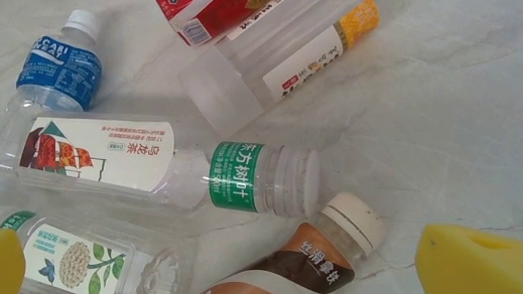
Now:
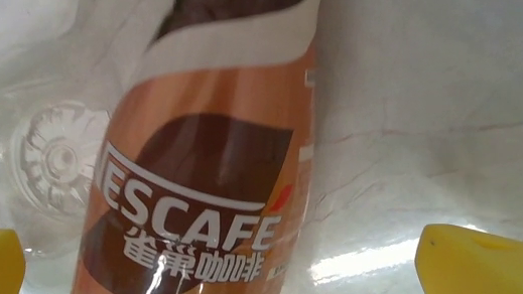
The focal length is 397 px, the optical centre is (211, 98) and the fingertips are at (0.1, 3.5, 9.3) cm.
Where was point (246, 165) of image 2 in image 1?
out of view
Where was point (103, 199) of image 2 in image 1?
out of view
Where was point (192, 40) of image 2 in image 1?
[275, 279]
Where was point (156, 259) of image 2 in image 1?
out of view
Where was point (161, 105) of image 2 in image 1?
out of view
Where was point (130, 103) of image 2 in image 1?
[235, 287]
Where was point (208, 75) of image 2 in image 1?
out of view
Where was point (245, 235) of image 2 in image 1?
out of view
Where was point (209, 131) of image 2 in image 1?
out of view
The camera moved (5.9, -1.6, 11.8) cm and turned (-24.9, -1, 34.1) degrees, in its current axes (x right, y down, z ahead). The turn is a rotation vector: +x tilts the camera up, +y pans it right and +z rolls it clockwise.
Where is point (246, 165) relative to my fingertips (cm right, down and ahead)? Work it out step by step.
In image 1: out of view, so can't triangulate
Depth by eye ≈ 8.4 cm
Right of the camera = (x - centre x) × depth / focal length = (246 - 211) × 8.4 / 397 = 0.7 cm
Down from the camera = (y - centre y) × depth / focal length = (165 - 98) × 8.4 / 397 = 1.4 cm
Offset = (right, down, depth) - fingertips = (0.7, 1.4, 8.4) - (0.1, 3.5, 9.3) = (0.6, -2.1, -0.9) cm
Would closing now pinch that exact spot? no
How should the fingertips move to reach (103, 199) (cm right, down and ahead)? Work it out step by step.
In image 1: out of view, so can't triangulate
Depth by eye ≈ 9.3 cm
Right of the camera = (x - centre x) × depth / focal length = (103 - 211) × 9.3 / 397 = -2.5 cm
Down from the camera = (y - centre y) × depth / focal length = (199 - 98) × 9.3 / 397 = 2.4 cm
Offset = (right, down, depth) - fingertips = (-2.5, 2.4, 9.3) - (0.1, 3.5, 9.3) = (-2.6, -1.1, 0.0) cm
Would closing now pinch that exact spot? maybe
